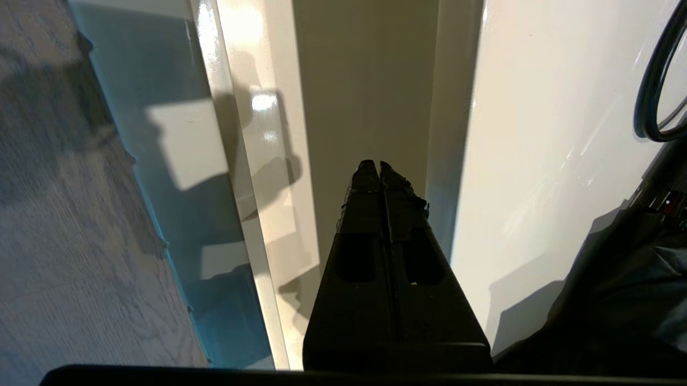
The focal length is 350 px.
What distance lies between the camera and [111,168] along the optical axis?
0.443 meters

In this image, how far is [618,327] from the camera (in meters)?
0.159

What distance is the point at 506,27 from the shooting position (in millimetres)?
91

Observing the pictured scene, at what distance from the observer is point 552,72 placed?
10.7 centimetres

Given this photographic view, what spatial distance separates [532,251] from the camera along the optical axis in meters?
0.151

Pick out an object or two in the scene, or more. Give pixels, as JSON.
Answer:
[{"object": "drawer floor", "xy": [364, 108]}]

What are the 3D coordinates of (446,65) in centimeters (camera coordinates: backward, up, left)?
(-10.3, 3.9, -3.0)

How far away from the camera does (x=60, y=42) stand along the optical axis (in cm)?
36.9

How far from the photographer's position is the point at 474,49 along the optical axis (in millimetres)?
91

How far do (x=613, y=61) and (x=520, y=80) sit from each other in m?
0.045

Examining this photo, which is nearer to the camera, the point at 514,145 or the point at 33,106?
the point at 514,145

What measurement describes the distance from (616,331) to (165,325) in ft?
2.035

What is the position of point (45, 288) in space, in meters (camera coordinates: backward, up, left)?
(-0.469, -0.129, 0.409)

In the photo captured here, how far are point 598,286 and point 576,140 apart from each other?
8.6 centimetres

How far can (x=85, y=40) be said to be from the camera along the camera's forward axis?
1.242ft

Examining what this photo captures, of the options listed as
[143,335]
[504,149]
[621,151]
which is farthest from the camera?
[143,335]

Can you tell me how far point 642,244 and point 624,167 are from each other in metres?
0.037

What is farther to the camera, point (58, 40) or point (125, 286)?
point (125, 286)
